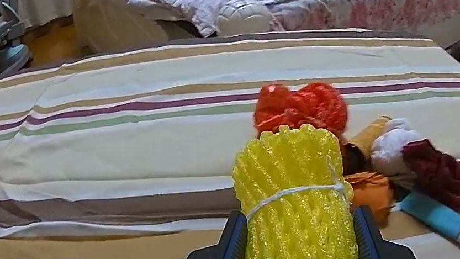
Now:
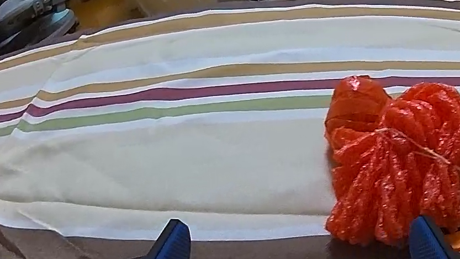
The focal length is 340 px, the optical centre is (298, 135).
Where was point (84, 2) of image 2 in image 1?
[37, 38]
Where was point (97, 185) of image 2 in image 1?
[95, 167]
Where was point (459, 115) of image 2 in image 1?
[330, 97]
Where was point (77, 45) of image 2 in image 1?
[60, 71]
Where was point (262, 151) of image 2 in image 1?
[212, 139]
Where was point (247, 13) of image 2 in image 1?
[198, 47]
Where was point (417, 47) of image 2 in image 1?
[326, 68]
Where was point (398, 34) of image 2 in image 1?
[313, 59]
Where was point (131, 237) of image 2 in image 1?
[124, 196]
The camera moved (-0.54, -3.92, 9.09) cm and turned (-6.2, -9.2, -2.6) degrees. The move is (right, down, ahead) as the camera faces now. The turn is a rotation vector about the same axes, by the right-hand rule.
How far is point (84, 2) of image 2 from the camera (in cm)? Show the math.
In image 1: (37, 38)
Lens distortion: too large to triangulate
Estimated depth ≈ 212.2 cm
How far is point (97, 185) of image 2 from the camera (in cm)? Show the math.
In image 1: (95, 167)
Lens distortion: too large to triangulate
Estimated depth ≈ 18.1 cm
